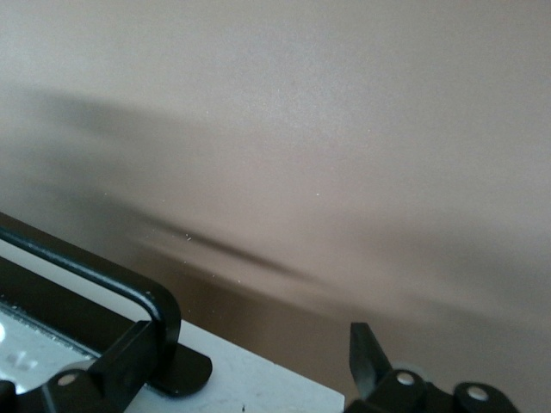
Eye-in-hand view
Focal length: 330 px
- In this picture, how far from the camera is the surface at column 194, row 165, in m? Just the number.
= 0.289
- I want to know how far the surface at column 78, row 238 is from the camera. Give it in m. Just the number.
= 0.339
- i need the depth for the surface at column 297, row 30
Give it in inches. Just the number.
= 9.8
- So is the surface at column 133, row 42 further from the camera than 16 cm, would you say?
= Yes
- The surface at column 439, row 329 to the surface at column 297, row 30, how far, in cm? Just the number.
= 24.9
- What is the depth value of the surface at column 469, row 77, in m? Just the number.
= 0.221
